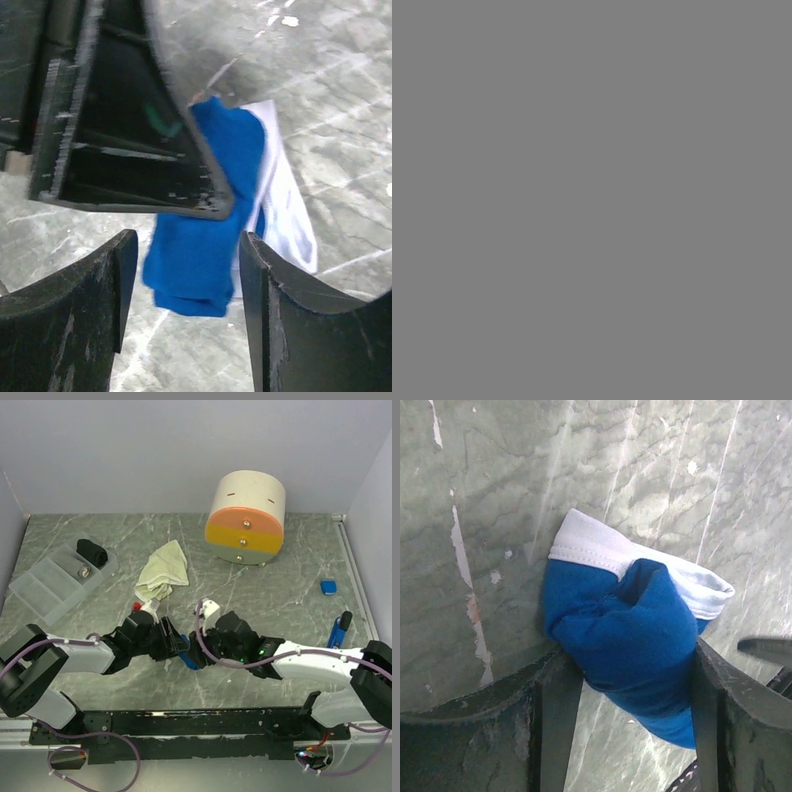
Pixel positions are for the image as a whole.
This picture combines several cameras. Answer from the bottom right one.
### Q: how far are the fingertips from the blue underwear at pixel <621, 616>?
0.041m.

